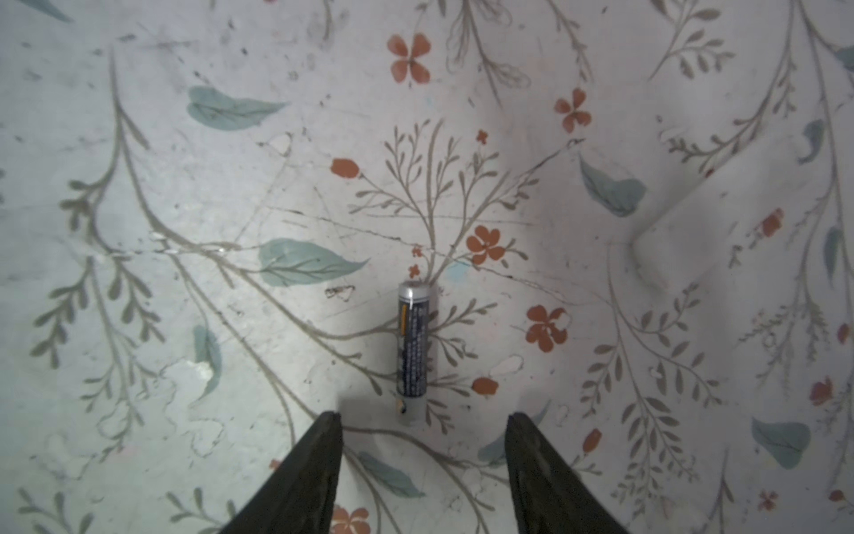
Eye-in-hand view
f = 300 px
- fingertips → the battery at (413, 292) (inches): 1.6
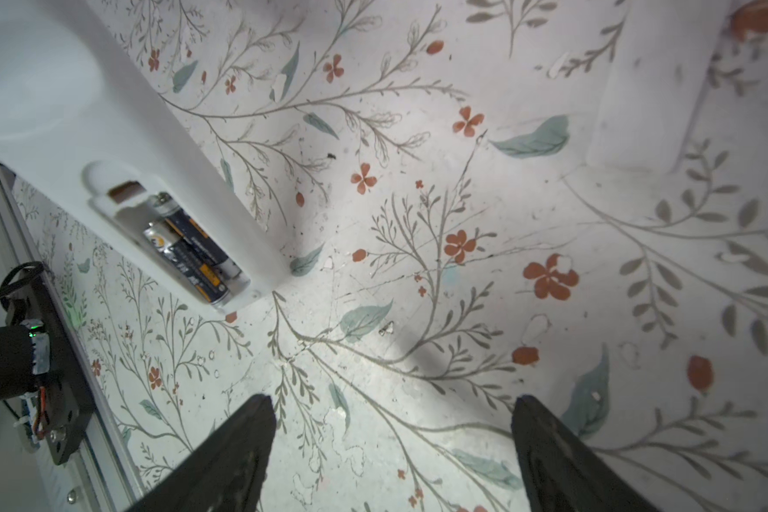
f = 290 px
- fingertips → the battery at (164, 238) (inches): 4.2
